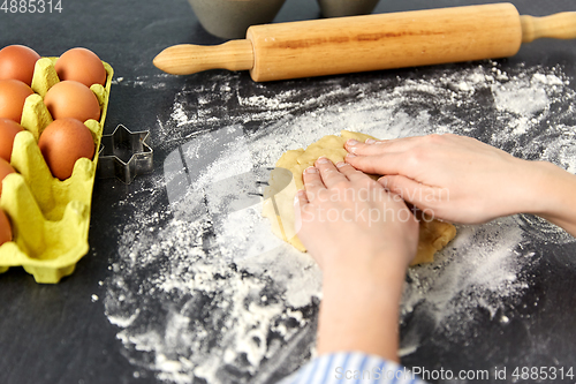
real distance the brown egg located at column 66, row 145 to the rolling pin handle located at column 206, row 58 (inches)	8
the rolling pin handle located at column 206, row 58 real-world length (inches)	4
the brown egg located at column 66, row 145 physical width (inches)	2
